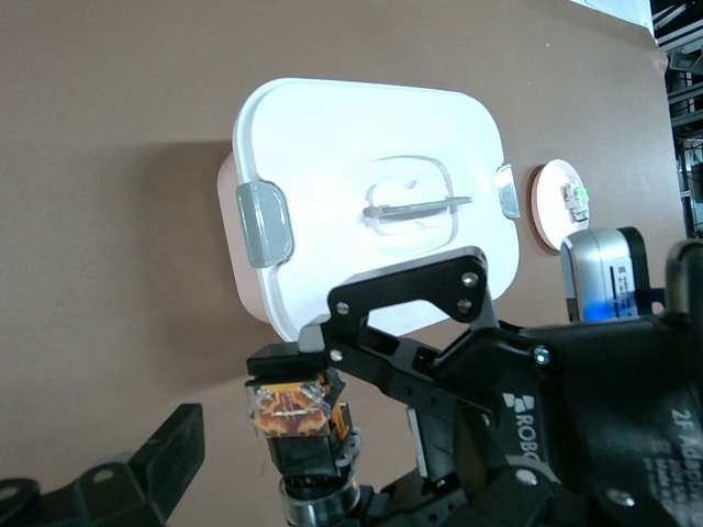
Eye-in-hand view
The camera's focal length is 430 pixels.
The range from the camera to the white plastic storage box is 0.36 m.
